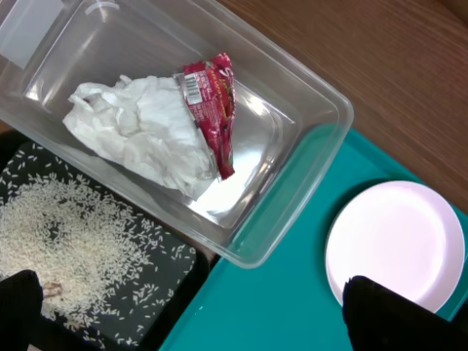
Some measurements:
Report fingertip-to-pink plate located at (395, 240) range. No need to be exact.
=> Around 41 centimetres, I'd say.
How distant is the teal tray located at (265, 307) from the gripper fingertips? No need to be exact.
=> Approximately 34 centimetres.
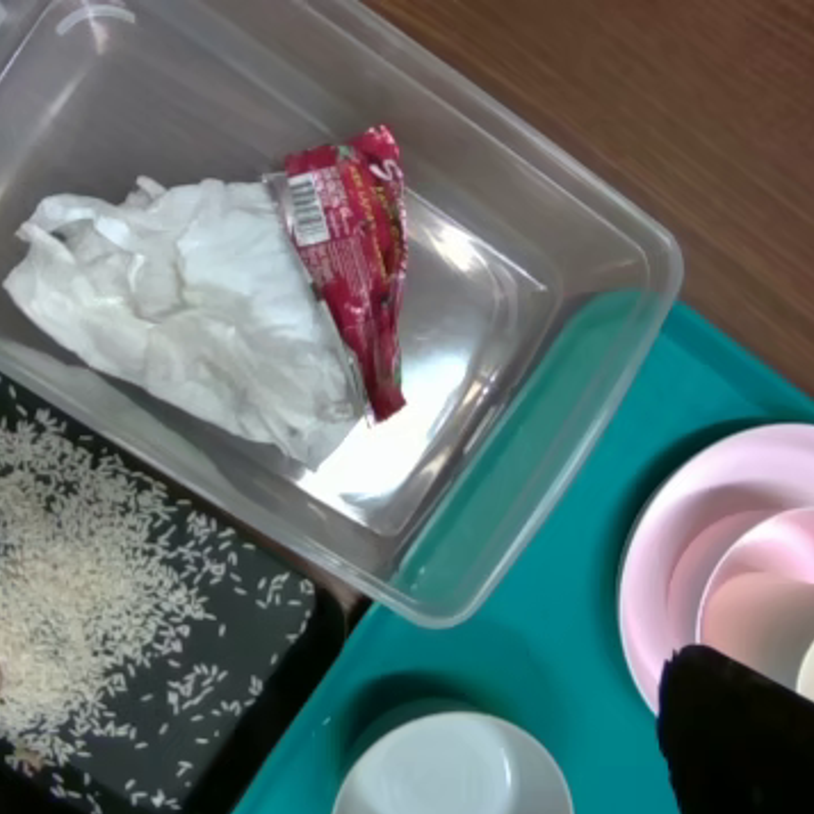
Report fingertip-to-teal tray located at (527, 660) range. No need to be exact.
=> Around 34 centimetres, I'd say.
How distant is the white bowl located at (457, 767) from the gripper fingertips? No need to be exact.
=> Approximately 35 centimetres.
